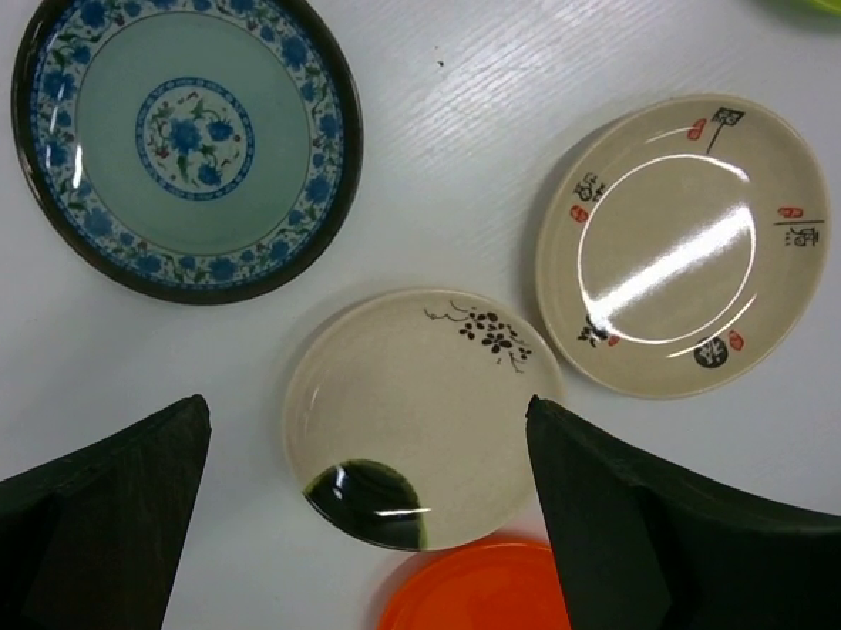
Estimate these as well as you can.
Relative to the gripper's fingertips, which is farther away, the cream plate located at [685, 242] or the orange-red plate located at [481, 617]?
The orange-red plate.
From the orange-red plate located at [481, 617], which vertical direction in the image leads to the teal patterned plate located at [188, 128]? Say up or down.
Up.
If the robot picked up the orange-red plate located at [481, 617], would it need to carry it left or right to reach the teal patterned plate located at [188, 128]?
Left.
